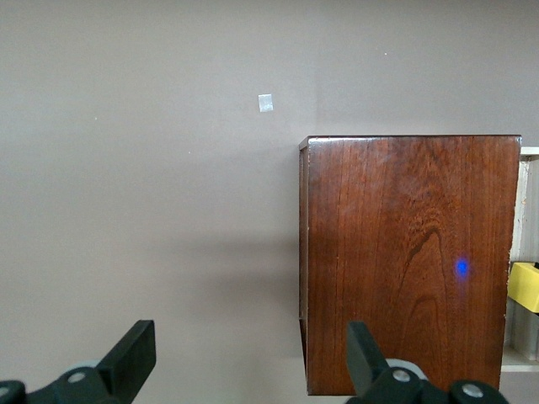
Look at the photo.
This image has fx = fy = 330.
Q1. In 3D, how far are the fingertips from the wooden box at (410, 261) (cm)? Number only.
A1. 30.6

